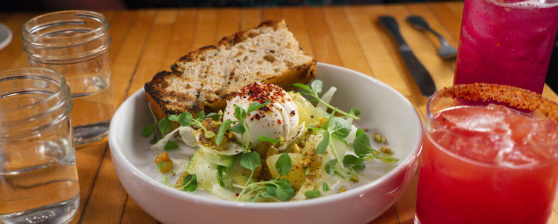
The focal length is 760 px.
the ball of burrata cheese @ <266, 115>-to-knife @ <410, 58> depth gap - 21.0 cm
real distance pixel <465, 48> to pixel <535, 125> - 12.3 cm
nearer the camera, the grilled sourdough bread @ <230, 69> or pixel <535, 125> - Pixel <535, 125>
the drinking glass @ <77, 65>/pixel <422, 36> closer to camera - The drinking glass @ <77, 65>
